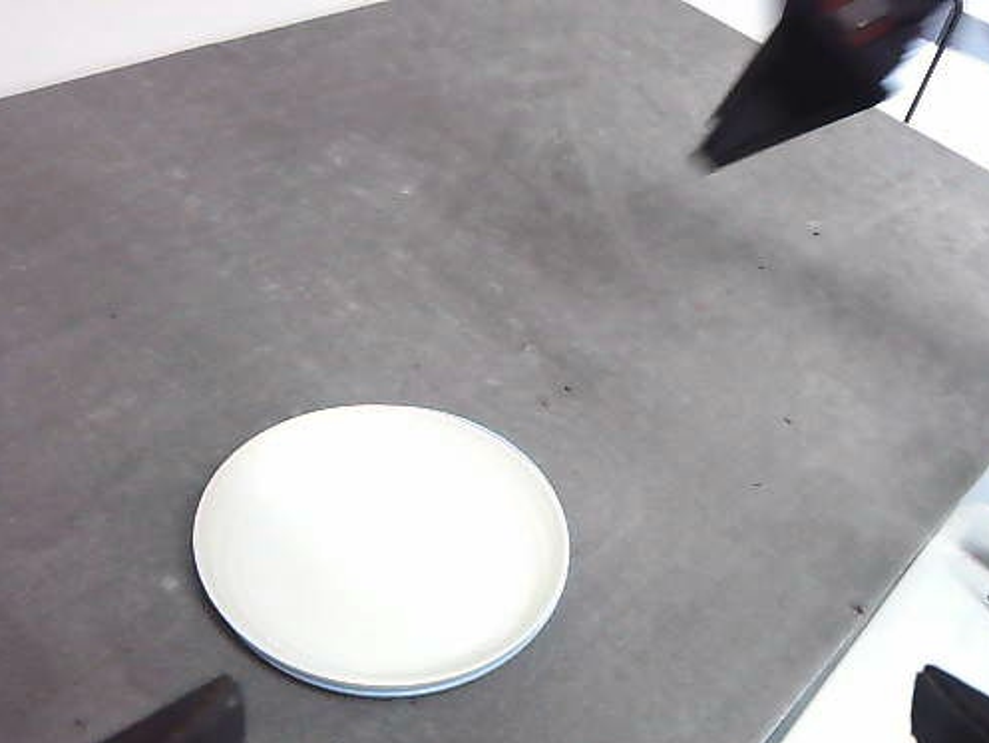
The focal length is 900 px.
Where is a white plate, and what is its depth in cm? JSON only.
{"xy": [383, 544], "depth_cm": 53.4}
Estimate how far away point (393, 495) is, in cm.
55.1
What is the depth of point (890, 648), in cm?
55.6
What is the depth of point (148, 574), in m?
0.497
